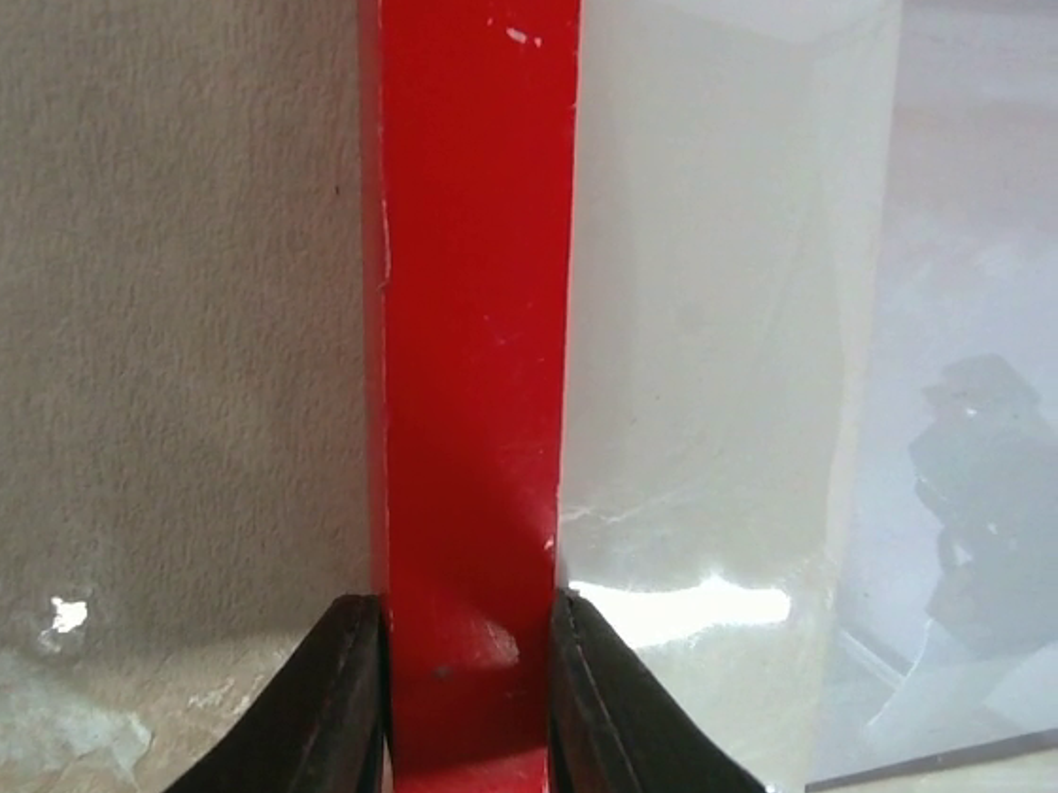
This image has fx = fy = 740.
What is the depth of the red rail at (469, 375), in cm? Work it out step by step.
True size ≈ 1.9 cm
Endpoints: (386, 375), (563, 375)
Size in the image = 563 − 386 = 177 px
Depth = focal length × true size ÷ size in the image = 740 × 1.9 ÷ 177 = 7.9 cm
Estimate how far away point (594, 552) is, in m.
0.101
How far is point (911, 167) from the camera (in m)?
0.099
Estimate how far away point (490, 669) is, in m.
0.086
